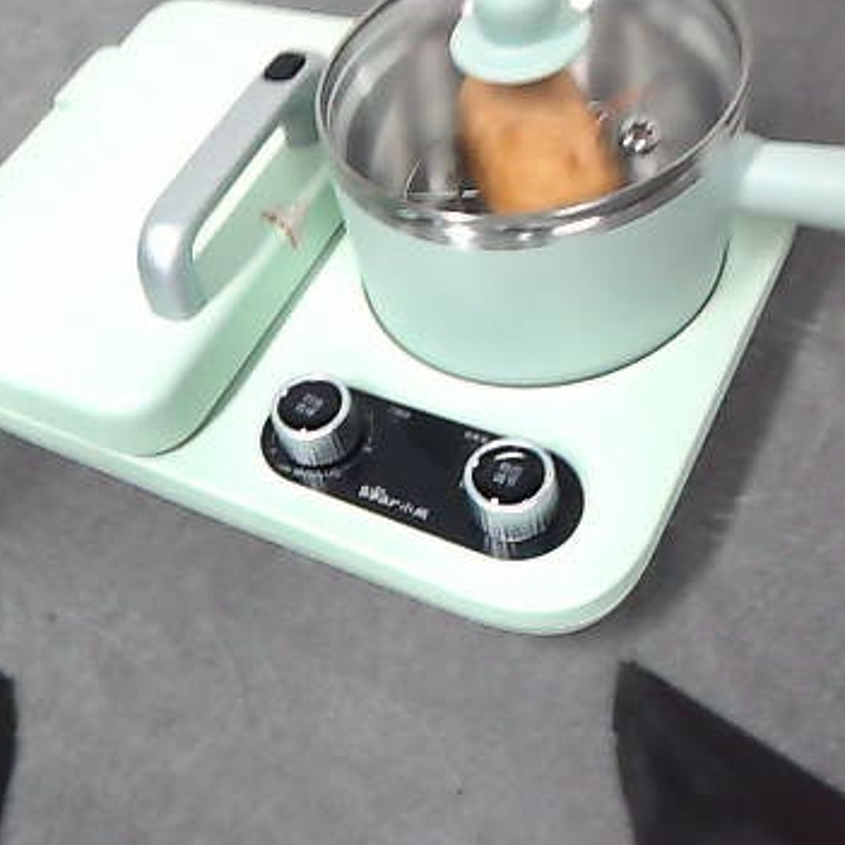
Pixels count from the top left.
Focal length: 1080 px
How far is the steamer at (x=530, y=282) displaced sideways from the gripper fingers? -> Right: 3.0 in.
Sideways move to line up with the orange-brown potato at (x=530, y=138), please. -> Right: 3.1 in.
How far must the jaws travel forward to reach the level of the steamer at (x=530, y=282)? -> Approximately 10.6 in.
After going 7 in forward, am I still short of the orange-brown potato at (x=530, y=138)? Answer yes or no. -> Yes.
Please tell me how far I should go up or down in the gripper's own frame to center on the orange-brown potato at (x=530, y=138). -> Up: 1.3 in.
